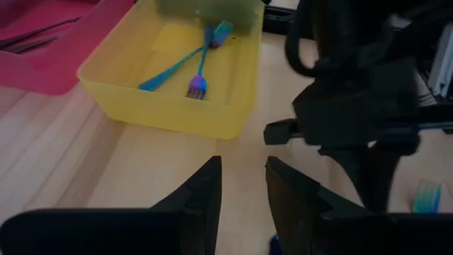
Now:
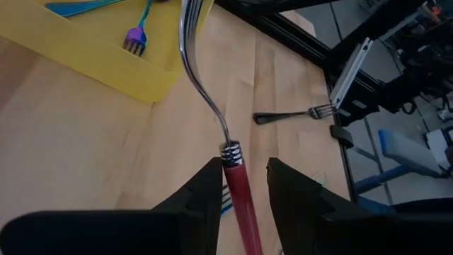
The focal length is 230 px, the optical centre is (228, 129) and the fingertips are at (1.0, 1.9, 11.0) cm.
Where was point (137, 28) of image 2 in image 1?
[197, 76]
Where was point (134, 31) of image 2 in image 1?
[194, 79]
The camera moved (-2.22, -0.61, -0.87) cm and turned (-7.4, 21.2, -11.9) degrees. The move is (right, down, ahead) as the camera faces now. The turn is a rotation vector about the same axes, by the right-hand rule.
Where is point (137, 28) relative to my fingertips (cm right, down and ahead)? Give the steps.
Same point in image 1: (197, 76)
Lens distortion: small
With the camera's turn undone = (197, 76) rotated by (7.4, -21.2, 11.9) degrees = (116, 19)
Disparity in x = 116 - 137 = -21 px
Pixels from centre = 116 - 228 = -112 px
Depth = (focal length × move right - pixels from centre × move ahead) / disparity = (230 × (-2.22) - (-112) × (-0.87)) / (-21) = (-510.6 - 97.44) / (-21) = -608.04 / (-21) = 29.0 cm
Right of the camera ≈ -11.5 cm
Down from the camera ≈ -12.9 cm
Offset = (right, down, depth) - fingertips = (-11.5, -12.9, 29.0) - (1.0, 1.9, 11.0) = (-12.5, -14.8, 18.0) cm
Between the fingers? no
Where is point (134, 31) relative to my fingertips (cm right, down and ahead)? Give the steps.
Same point in image 1: (194, 79)
Lens distortion: small
With the camera's turn undone = (194, 79) rotated by (7.4, -21.2, 11.9) degrees = (112, 21)
Disparity in x = 112 - 134 = -22 px
Pixels from centre = 112 - 228 = -116 px
Depth = (focal length × move right - pixels from centre × move ahead) / disparity = (230 × (-2.22) - (-116) × (-0.87)) / (-22) = (-510.6 - 100.92) / (-22) = -611.52 / (-22) = 27.8 cm
Right of the camera ≈ -11.5 cm
Down from the camera ≈ -12.0 cm
Offset = (right, down, depth) - fingertips = (-11.5, -12.0, 27.8) - (1.0, 1.9, 11.0) = (-12.5, -13.9, 16.8) cm
Between the fingers? no
